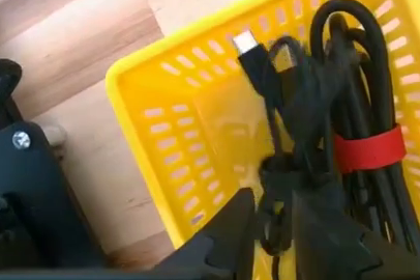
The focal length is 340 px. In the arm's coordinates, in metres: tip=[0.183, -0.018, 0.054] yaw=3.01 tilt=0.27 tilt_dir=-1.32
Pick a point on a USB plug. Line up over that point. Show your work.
USB plug: pixel (249, 47)
Spot straight below the gripper: (277, 185)
Error right in the image ~ -0.011 m
Error up in the image ~ 0.055 m
Image right, in the arm's axes = (cos(yaw), sin(yaw)) = (cos(3.01), sin(3.01)) = (-0.991, 0.131)
Image up, in the arm's axes = (-sin(yaw), cos(yaw)) = (-0.131, -0.991)
Move = error right * image right + error up * image up = -0.011 * (-0.991, 0.131) + 0.055 * (-0.131, -0.991) = (0.004, -0.056) m
Goal = tip + move = (0.183, -0.018) + (0.004, -0.056) = (0.187, -0.074) m
Length of the move = sqrt(0.004**2 + (-0.056)**2) = 0.056 m
Lined up to begin with (within 0.02 m)? 0.056 >= 0.02, so no
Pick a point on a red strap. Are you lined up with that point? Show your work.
Red strap: pixel (366, 149)
Spot straight below the gripper: (277, 185)
Error right in the image ~ 0.034 m
Error up in the image ~ 0.017 m
Image right, in the arm's axes = (cos(yaw), sin(yaw)) = (cos(3.01), sin(3.01)) = (-0.991, 0.131)
Image up, in the arm's axes = (-sin(yaw), cos(yaw)) = (-0.131, -0.991)
Move = error right * image right + error up * image up = 0.034 * (-0.991, 0.131) + 0.017 * (-0.131, -0.991) = (-0.036, -0.012) m
Goal = tip + move = (0.183, -0.018) + (-0.036, -0.012) = (0.147, -0.030) m
Length of the move = sqrt((-0.036)**2 + (-0.012)**2) = 0.038 m
Lined up (within 0.02 m)? 0.038 >= 0.02, so no
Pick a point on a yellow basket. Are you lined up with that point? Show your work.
Yellow basket: pixel (191, 134)
Spot straight below the gripper: (277, 185)
Error right in the image ~ -0.042 m
Error up in the image ~ 0.020 m
Image right, in the arm's axes = (cos(yaw), sin(yaw)) = (cos(3.01), sin(3.01)) = (-0.991, 0.131)
Image up, in the arm's axes = (-sin(yaw), cos(yaw)) = (-0.131, -0.991)
Move = error right * image right + error up * image up = -0.042 * (-0.991, 0.131) + 0.020 * (-0.131, -0.991) = (0.039, -0.025) m
Goal = tip + move = (0.183, -0.018) + (0.039, -0.025) = (0.222, -0.043) m
Length of the move = sqrt(0.039**2 + (-0.025)**2) = 0.046 m
Lined up (within 0.02 m)? 0.046 >= 0.02, so no
